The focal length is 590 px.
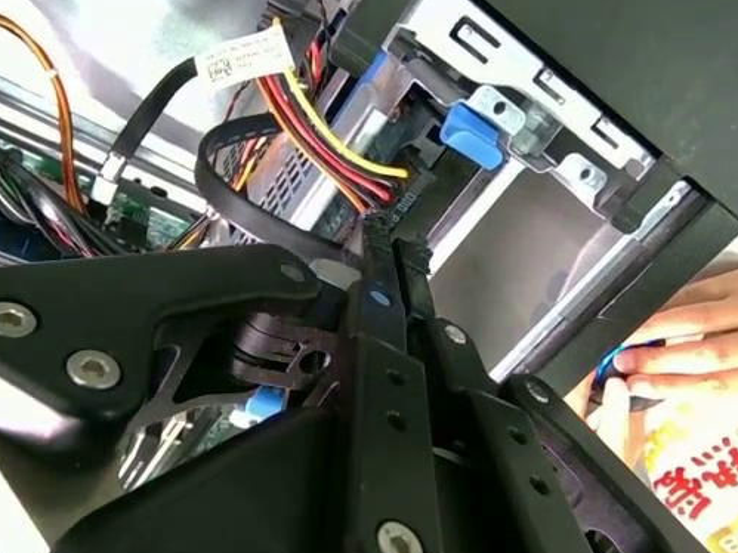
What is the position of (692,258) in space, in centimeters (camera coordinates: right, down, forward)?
(9.4, -0.5, 17.4)

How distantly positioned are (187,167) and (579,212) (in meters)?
0.192

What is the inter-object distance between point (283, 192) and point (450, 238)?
59 mm

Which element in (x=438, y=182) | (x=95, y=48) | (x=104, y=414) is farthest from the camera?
(x=95, y=48)

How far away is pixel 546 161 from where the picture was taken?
0.167 metres

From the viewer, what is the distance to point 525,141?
0.535 ft

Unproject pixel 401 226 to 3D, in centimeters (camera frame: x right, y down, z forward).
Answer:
(0.9, -1.4, 16.9)

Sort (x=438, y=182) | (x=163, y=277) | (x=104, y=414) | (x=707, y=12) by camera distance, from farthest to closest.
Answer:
(x=438, y=182) → (x=707, y=12) → (x=163, y=277) → (x=104, y=414)

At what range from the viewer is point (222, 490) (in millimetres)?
67

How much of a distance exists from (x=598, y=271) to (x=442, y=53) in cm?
8.7

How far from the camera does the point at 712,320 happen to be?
38.9cm

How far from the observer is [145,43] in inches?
10.40

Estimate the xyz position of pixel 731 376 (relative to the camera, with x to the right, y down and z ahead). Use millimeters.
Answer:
(238, 66, 392)

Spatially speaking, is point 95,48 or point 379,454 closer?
point 379,454

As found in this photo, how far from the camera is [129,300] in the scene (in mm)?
82

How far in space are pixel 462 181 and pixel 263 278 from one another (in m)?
0.082

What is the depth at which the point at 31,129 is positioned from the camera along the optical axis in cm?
26.7

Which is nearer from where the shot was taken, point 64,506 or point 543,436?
point 64,506

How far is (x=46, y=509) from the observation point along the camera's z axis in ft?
0.218

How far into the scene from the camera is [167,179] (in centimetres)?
29.8

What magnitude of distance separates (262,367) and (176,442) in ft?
0.978

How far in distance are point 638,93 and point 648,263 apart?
0.176 feet
